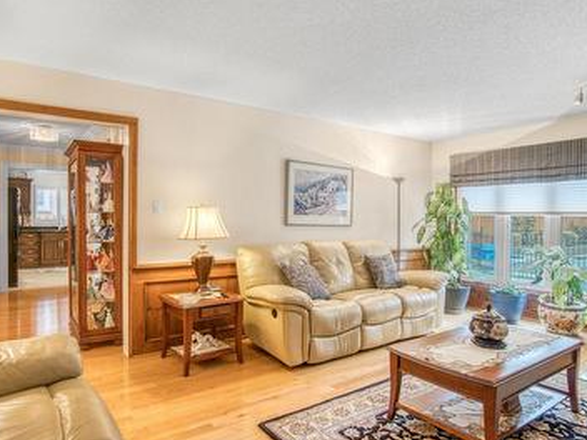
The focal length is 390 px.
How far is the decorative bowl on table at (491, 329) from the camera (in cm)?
231.1
